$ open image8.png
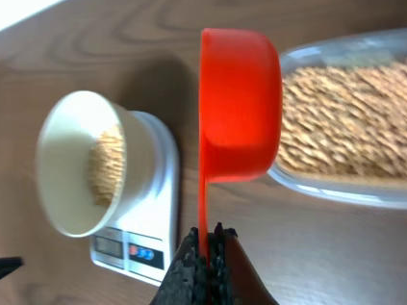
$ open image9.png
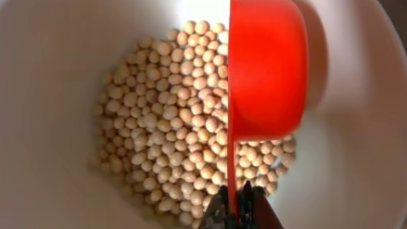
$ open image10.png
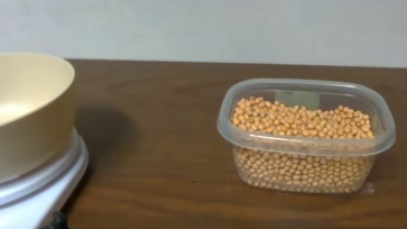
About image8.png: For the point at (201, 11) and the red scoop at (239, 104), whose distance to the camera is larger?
The point at (201, 11)

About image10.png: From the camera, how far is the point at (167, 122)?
46.6 cm

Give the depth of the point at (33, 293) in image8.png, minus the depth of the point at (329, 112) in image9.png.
43.7 cm

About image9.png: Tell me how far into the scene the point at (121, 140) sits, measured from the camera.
17.0 cm

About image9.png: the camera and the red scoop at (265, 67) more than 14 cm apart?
No

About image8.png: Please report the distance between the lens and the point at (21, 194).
63.4 cm

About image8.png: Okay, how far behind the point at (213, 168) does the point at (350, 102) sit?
14.2 cm

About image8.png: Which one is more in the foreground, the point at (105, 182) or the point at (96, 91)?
The point at (105, 182)

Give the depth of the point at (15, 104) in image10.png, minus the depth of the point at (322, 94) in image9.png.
26.2 cm

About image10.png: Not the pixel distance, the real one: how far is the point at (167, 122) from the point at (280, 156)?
19.4 cm

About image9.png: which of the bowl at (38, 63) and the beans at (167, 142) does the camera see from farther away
The beans

